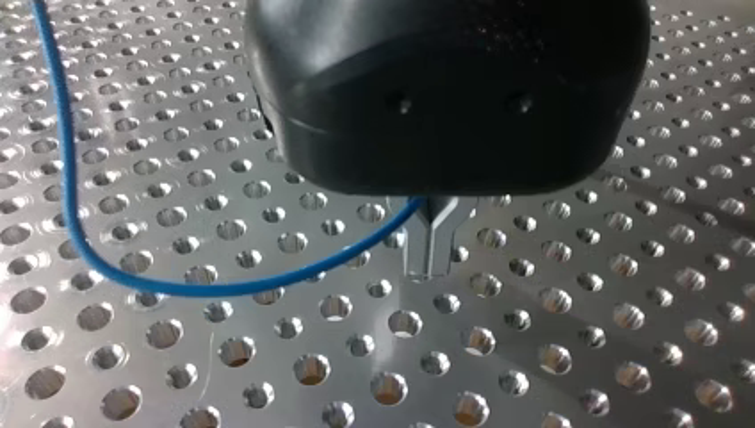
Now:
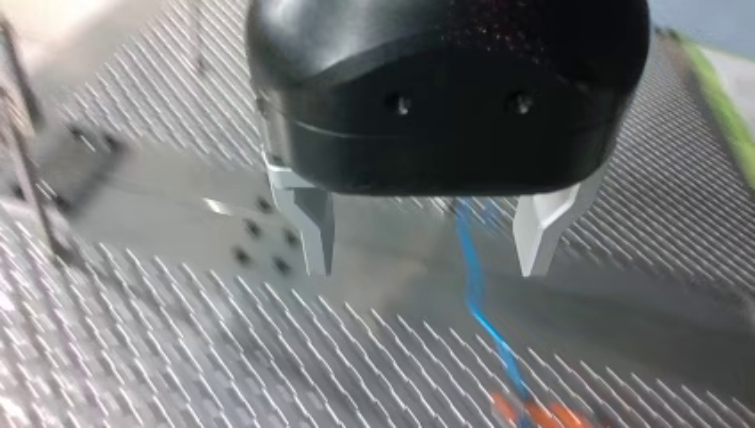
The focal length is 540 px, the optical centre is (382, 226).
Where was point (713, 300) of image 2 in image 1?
out of view
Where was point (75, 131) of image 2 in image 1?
out of view
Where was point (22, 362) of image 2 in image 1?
out of view
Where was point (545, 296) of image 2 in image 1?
out of view
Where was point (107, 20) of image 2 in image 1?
out of view
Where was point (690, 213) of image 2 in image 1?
out of view
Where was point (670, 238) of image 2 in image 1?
out of view
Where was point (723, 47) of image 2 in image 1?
out of view
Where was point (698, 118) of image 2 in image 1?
out of view
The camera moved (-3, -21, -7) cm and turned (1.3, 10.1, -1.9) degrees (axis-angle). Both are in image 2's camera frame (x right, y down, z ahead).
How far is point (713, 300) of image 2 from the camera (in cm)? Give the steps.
Same point in image 1: out of view, so can't triangulate
Depth by eye ≈ 48.5 cm
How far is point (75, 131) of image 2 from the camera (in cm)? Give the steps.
Same point in image 1: out of view, so can't triangulate
Depth by eye ≈ 46.9 cm
